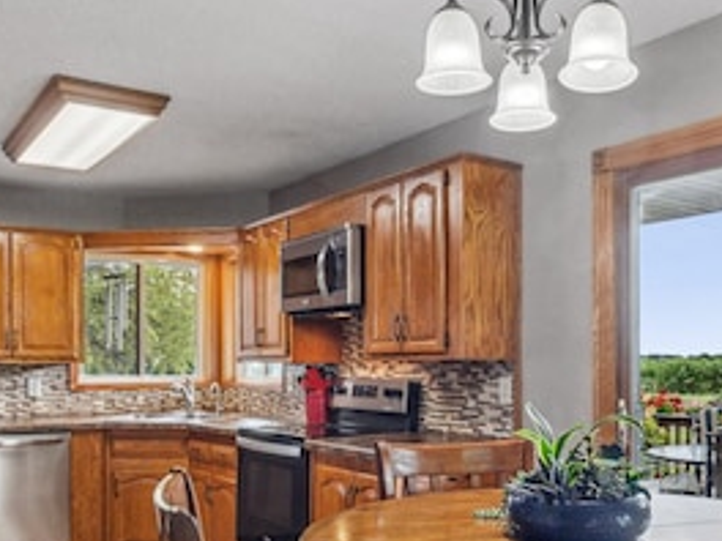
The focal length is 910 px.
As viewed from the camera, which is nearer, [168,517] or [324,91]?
[168,517]

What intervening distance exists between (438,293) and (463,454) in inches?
56.2

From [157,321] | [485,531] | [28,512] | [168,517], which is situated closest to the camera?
[168,517]

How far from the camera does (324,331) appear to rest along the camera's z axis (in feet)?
16.9

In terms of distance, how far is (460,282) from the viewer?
377 centimetres

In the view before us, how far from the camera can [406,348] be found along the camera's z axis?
406 centimetres

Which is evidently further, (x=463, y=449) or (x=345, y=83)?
(x=345, y=83)

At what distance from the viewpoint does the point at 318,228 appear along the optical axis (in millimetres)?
4872

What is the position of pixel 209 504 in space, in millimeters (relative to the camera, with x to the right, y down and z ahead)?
(-843, 1327, 5148)

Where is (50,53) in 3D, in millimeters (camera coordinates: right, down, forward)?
(-1144, -802, 3587)

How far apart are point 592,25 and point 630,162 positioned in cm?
157

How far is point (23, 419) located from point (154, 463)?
110 cm

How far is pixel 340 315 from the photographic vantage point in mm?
5002

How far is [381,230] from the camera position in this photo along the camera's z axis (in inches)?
169

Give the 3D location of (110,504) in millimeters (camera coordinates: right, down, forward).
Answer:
(-1491, 1419, 5552)

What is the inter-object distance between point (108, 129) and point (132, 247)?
1903 mm

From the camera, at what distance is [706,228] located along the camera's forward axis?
3.21 metres

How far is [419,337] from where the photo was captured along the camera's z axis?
13.1ft

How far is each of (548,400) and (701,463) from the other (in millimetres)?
704

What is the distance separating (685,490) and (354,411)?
6.55 feet

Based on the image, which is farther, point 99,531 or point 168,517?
point 99,531

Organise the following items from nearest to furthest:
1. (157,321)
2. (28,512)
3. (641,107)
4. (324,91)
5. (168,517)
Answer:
(168,517) → (641,107) → (324,91) → (28,512) → (157,321)

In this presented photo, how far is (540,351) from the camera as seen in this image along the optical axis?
3740 mm
